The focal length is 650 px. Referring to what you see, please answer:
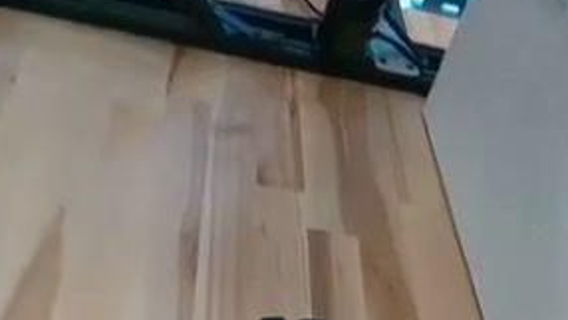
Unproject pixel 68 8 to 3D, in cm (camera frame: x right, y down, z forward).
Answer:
(-21.8, -15.1, 65.5)

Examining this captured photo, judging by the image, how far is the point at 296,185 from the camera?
1.886 ft

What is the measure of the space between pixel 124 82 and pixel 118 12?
92mm

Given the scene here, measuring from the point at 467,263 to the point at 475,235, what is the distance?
0.026m

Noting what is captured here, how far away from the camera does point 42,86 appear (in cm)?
57.8

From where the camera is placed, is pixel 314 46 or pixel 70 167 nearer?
pixel 70 167

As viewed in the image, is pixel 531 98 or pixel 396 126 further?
pixel 396 126

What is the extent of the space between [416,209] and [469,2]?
0.197 meters

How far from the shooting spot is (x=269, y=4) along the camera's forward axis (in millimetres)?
783

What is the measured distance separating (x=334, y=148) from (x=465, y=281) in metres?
0.175

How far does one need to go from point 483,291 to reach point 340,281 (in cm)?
11.9

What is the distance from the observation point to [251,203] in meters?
0.544

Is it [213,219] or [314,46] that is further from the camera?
[314,46]

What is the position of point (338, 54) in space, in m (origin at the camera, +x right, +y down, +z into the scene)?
(0.056, -0.109, 0.707)

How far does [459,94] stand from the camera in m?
0.624

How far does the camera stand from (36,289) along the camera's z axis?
1.391 feet

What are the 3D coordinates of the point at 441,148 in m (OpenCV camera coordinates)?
(0.154, -0.010, 0.650)

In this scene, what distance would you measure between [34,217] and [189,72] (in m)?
0.243

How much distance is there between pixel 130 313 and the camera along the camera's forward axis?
432 mm

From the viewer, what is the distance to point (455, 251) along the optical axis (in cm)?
57.2

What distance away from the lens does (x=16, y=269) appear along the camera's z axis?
0.431 metres
